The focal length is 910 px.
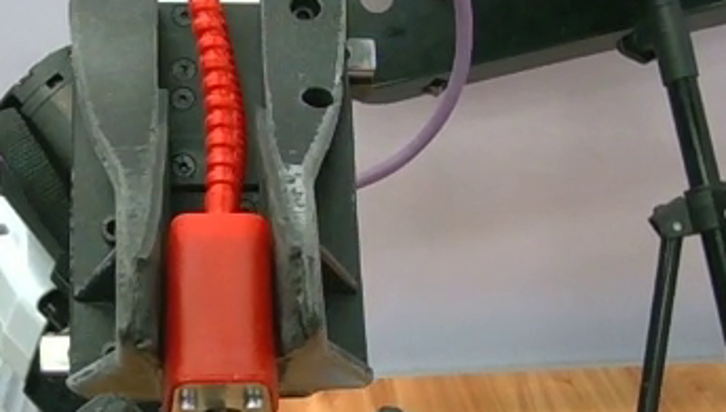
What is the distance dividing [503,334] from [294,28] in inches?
28.53

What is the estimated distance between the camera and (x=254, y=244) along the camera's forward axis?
0.145 meters

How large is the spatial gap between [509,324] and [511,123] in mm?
210

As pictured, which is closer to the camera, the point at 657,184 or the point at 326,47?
the point at 326,47

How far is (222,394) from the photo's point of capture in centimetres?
13.7

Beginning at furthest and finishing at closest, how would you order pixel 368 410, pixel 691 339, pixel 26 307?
pixel 691 339 > pixel 368 410 > pixel 26 307

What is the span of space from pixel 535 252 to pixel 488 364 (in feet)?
0.428

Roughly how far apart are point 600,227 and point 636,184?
0.049m

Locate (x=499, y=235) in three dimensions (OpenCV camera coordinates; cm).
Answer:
(12.4, 2.9, 85.4)

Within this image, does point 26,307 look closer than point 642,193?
Yes

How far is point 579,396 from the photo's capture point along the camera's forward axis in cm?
83.1

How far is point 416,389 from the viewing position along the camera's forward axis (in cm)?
82.3

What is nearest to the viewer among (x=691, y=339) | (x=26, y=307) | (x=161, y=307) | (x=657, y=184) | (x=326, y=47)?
(x=161, y=307)

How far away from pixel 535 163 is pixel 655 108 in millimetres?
110

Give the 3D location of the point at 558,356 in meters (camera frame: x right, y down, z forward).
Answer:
(0.196, 0.153, 0.924)

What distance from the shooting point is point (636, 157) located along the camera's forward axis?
0.837m

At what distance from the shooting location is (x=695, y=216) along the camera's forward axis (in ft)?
1.903

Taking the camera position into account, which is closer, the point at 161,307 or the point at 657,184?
the point at 161,307

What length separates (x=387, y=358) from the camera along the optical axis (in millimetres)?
902

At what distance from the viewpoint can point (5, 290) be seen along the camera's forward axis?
0.342m

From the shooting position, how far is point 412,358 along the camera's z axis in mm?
903

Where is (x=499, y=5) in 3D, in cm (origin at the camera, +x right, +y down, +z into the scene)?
(9.1, -13.4, 64.5)

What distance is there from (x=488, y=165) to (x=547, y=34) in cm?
19.4
